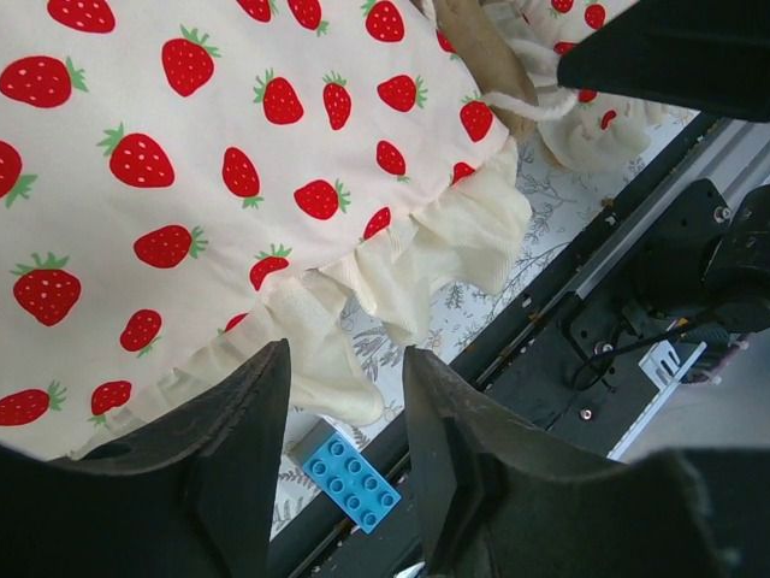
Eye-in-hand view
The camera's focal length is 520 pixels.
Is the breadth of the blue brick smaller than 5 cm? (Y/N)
Y.
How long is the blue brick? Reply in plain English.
close to 7.0 cm
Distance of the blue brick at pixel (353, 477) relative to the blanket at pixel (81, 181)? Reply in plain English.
Just about 24.7 cm.
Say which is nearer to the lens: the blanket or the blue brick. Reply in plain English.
Closer: the blanket
